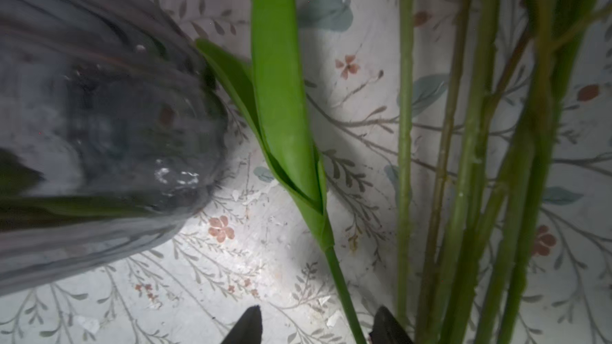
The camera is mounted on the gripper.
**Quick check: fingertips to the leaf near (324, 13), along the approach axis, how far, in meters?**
approx. 0.071 metres

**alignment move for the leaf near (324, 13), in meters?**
right by 0.005 metres, then up by 0.107 metres

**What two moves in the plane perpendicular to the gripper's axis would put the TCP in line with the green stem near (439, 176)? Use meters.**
right by 0.062 metres, then up by 0.041 metres

